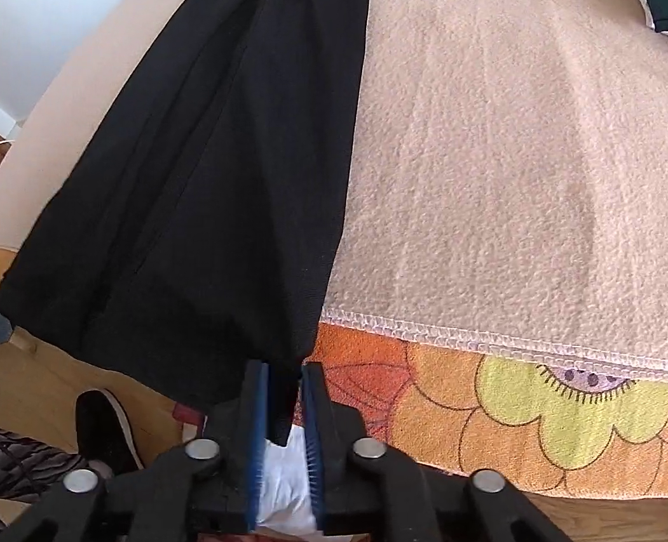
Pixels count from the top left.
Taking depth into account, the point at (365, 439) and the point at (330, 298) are 7.7 centimeters apart.
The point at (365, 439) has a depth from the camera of 8.1 centimeters.
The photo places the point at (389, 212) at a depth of 15.9 centimeters.
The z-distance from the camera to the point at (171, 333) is 15.7 centimeters.
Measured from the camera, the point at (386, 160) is 17.0 centimeters away.
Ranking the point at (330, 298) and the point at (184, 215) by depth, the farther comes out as the point at (184, 215).
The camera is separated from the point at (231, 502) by 6.3 centimeters.
